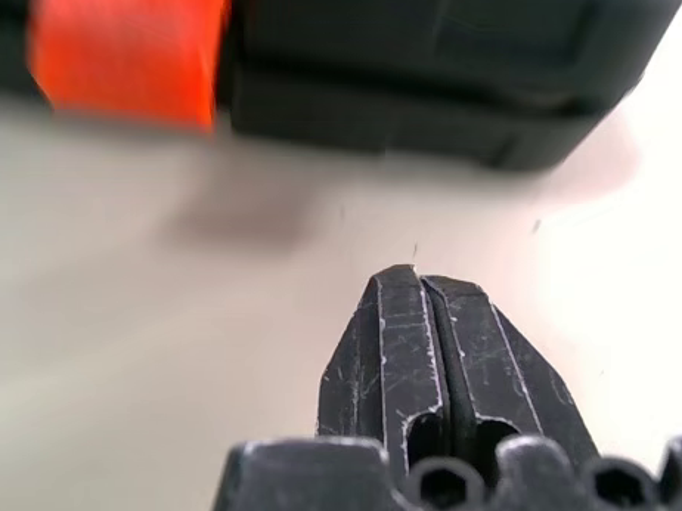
Operator: Work out whether the spot at x=149, y=217 or the spot at x=538, y=452 is the more distant one.
Robot: The spot at x=149, y=217.
Operator: Find the distance between the spot at x=62, y=45 and the camera. In centimetres, please.
Robot: 9 centimetres.
Operator: Camera-wise, the spot at x=173, y=245 or the spot at x=580, y=436, which is closer?
Robot: The spot at x=580, y=436.
Operator: Depth to the spot at x=254, y=112, please. In centimetres, please.
Robot: 14 centimetres.
Operator: So how far away from us is the spot at x=557, y=386 in this picture in centimetres?
Robot: 7 centimetres.
Operator: Calculate the distance from the spot at x=538, y=452 to the spot at x=62, y=45. In centimetres, please.
Robot: 9 centimetres.
Operator: Please estimate how far the spot at x=173, y=245 lies from the spot at x=149, y=217. In centimetres, please.
Robot: 1 centimetre.
